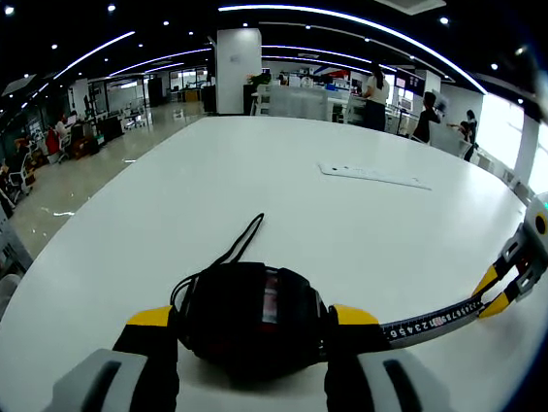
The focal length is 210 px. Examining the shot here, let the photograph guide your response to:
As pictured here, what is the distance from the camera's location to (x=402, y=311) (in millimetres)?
152

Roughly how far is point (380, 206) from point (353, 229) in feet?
0.31

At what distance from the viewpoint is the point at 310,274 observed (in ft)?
0.63

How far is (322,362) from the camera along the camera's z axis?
0.389 feet

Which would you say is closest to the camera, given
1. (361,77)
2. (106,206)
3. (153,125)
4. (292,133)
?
(106,206)

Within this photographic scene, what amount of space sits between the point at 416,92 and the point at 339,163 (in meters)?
3.69

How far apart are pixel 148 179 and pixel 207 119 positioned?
0.61 m

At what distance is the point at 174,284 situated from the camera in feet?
0.55

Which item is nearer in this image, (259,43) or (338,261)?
(338,261)

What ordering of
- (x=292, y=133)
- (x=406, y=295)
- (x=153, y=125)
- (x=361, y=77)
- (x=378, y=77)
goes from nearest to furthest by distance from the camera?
1. (x=406, y=295)
2. (x=292, y=133)
3. (x=378, y=77)
4. (x=153, y=125)
5. (x=361, y=77)

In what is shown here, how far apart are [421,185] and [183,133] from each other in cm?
72.8

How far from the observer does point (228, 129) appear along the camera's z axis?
65.8cm

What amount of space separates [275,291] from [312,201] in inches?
9.05

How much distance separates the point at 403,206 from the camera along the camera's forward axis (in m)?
0.31

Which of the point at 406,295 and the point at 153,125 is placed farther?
the point at 153,125

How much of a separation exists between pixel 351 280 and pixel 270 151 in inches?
14.31

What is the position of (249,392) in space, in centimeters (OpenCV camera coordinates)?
(-1.4, 12.8, 9.8)

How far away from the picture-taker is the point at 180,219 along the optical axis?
0.25 m

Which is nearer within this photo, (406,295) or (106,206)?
(406,295)

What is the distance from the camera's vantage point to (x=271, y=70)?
5.31m

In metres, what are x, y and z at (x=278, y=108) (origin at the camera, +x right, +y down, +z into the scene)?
(0.047, -0.782, 1.518)

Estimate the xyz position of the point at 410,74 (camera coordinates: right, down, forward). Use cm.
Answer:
(240.3, -229.7, 240.6)

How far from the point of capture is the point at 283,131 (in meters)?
0.65
